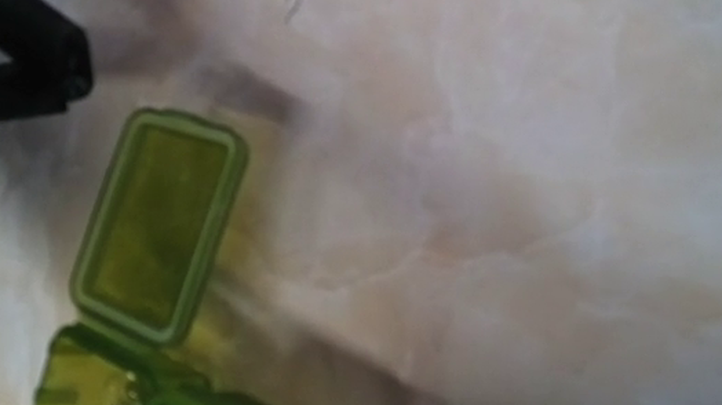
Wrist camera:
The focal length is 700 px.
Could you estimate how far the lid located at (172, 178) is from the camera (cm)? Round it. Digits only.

13

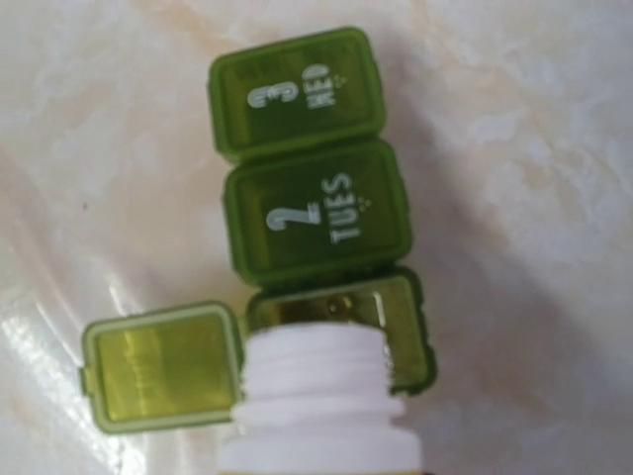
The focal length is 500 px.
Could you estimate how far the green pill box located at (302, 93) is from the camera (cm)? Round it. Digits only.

12

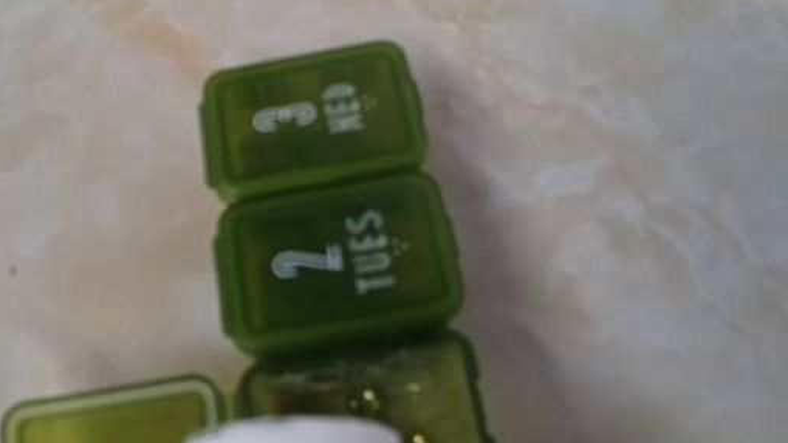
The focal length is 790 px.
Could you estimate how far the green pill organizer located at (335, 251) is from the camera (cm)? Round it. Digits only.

14

